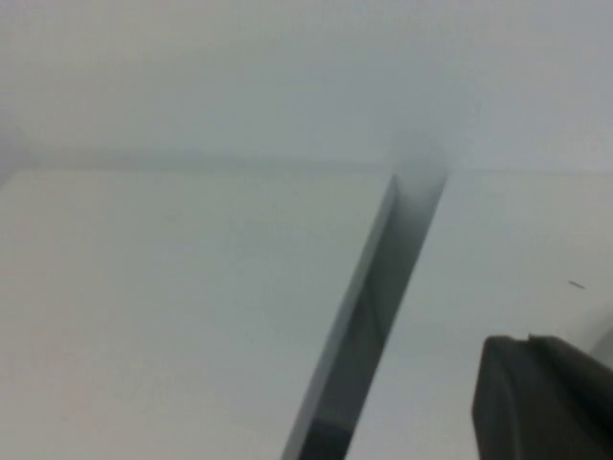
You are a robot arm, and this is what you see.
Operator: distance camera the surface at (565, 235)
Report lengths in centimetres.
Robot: Somewhere near 52.5 centimetres.
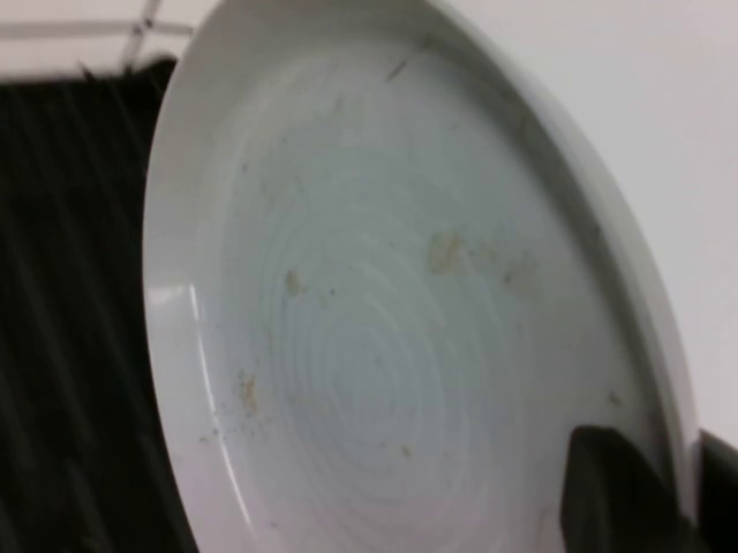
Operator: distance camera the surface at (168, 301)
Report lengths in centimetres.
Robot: Somewhere near 24.1 centimetres.
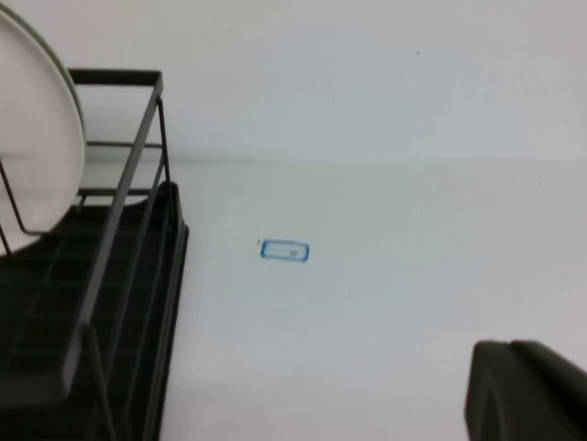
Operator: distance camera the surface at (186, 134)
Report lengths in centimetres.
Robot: Somewhere near 55.0 centimetres.
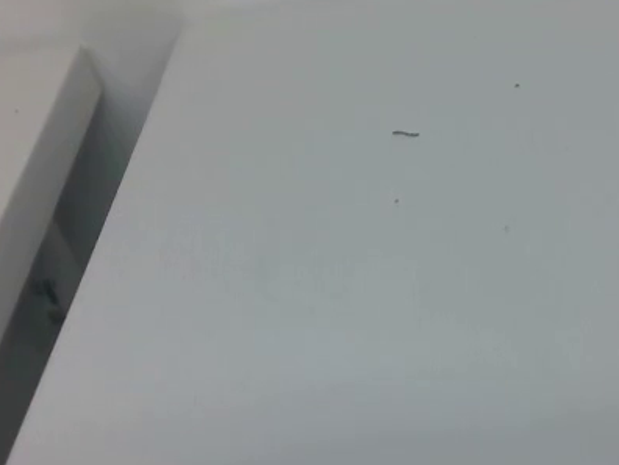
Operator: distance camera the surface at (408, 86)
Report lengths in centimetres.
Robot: Somewhere near 46.5 centimetres.
